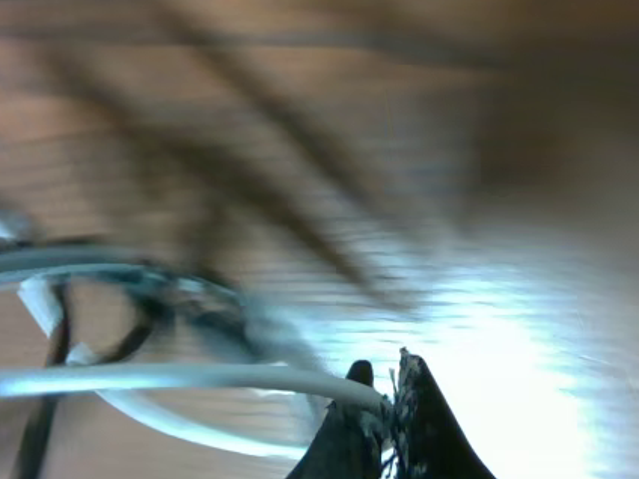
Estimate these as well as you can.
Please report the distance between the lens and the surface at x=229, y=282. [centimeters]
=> 16.0 centimeters.
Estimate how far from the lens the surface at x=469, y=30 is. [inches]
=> 4.5 inches.
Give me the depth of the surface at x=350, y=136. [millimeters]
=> 132 millimeters.
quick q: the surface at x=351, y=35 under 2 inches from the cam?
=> No.
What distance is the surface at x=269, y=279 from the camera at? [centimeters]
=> 15.4 centimeters.
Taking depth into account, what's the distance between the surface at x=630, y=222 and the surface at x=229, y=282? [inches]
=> 4.6 inches.
